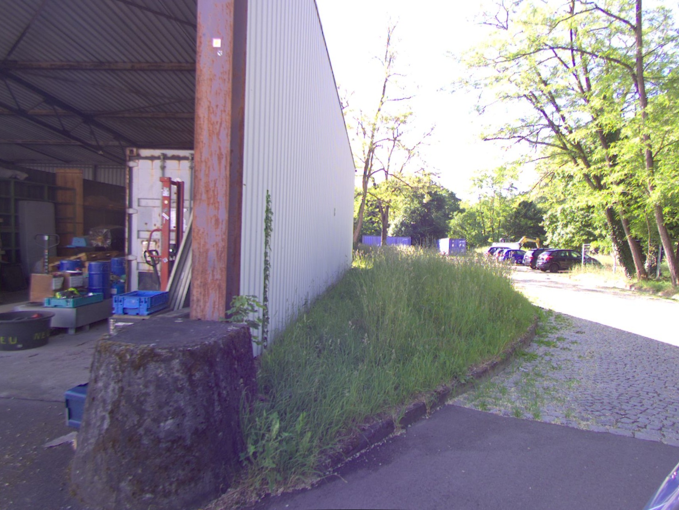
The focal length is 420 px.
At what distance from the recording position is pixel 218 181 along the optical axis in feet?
11.4

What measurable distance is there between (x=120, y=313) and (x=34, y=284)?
334 centimetres

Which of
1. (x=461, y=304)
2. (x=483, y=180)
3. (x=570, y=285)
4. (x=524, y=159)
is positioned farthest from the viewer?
(x=483, y=180)

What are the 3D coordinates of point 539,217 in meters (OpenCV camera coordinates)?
(33.76, -6.06, 69.74)

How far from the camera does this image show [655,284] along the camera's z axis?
16783 millimetres

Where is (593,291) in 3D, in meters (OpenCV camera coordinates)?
(9.51, 1.31, 15.36)

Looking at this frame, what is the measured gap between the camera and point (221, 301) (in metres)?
3.70

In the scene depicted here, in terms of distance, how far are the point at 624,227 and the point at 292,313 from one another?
19.5 meters

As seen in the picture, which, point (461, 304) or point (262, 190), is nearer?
point (262, 190)

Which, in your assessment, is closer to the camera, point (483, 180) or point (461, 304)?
point (461, 304)

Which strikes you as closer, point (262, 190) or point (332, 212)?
point (262, 190)

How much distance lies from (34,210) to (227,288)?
32.2 ft

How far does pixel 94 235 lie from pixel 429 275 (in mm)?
8494

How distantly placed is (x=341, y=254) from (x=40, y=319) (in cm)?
881

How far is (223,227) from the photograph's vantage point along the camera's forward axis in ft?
11.5

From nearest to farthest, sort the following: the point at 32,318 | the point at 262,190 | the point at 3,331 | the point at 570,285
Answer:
the point at 262,190, the point at 3,331, the point at 32,318, the point at 570,285

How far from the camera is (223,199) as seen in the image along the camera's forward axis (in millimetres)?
3752

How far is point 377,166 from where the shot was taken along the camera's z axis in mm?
27827

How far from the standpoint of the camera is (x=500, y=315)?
722cm

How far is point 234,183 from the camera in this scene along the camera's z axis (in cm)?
380

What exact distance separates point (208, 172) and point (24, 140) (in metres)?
16.8

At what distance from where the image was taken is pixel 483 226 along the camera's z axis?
71.9 metres

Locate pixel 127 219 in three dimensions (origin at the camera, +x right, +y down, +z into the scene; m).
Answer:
(-3.26, -0.53, 6.63)
